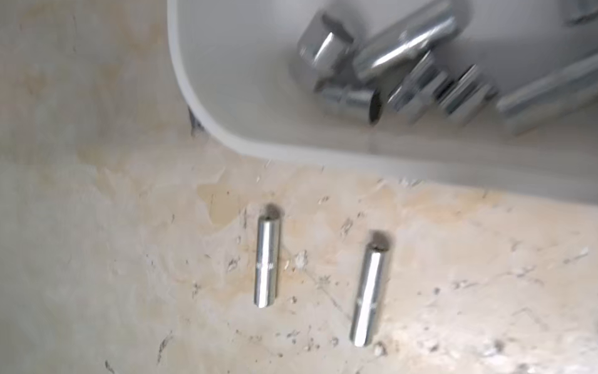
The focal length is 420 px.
Looking at this photo, what's the depth of the table at (561, 324) in centimeters? Round it.
16
how far away is point (150, 277) from the camera in this shot
(Unit: centimeters) Round it.
30
Depth estimate for point (366, 96), please. (Unit: centimeters) Round it.
18
I'd like to know the distance between the table at (561, 324) and point (101, 258). (Unit: centimeters) Round it.
30
ok so point (382, 102) and point (101, 258), which one is further away from the camera in this shot
point (101, 258)
Point (106, 192) is how far from the camera in centimeters? Round it.
31
In terms of distance to the camera, which is greater: point (282, 335) or point (484, 203)?
point (282, 335)
